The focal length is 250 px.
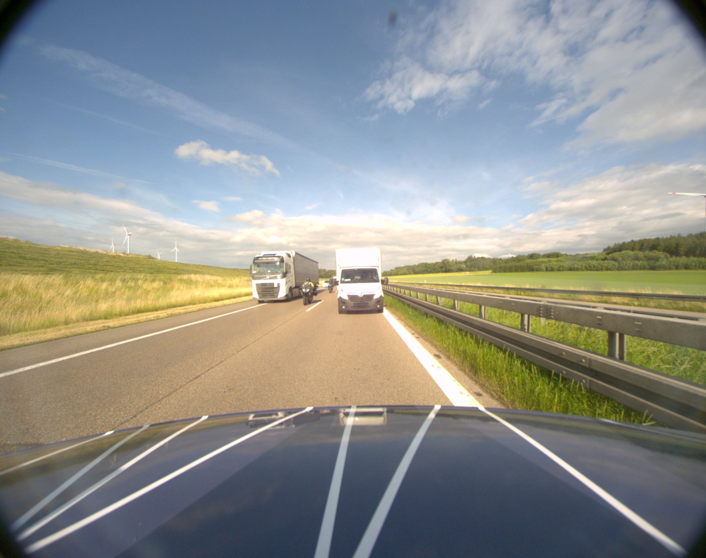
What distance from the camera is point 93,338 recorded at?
8.30 metres

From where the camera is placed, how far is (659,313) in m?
11.5

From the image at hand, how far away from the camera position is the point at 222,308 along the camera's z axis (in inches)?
658

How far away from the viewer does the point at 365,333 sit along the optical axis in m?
7.56

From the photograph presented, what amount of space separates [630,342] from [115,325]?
585 inches

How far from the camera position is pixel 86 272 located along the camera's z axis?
3265 centimetres

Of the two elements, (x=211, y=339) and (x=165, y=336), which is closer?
(x=211, y=339)

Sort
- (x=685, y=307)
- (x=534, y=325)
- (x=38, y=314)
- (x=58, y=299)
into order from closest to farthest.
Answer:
1. (x=534, y=325)
2. (x=38, y=314)
3. (x=685, y=307)
4. (x=58, y=299)

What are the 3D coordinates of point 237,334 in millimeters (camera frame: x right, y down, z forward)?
(-3721, 1676, 7864)

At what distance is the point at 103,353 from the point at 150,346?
919 mm

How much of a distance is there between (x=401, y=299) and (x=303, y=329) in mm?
5270

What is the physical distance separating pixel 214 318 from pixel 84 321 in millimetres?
5493

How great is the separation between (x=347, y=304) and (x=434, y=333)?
4.63 meters

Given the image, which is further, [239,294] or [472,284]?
[472,284]

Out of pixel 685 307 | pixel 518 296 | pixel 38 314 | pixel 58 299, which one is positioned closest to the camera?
pixel 38 314

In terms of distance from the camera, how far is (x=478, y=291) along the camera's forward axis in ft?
98.3

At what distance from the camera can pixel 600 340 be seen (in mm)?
2343

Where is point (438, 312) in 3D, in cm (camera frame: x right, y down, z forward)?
(242, 89, 714)

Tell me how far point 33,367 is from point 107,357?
1.24m

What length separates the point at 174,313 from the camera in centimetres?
1459

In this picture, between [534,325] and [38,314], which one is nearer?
[534,325]

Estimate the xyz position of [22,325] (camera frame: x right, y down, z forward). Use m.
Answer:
(-13.02, 1.73, 9.72)

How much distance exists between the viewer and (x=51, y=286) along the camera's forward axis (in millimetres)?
19127
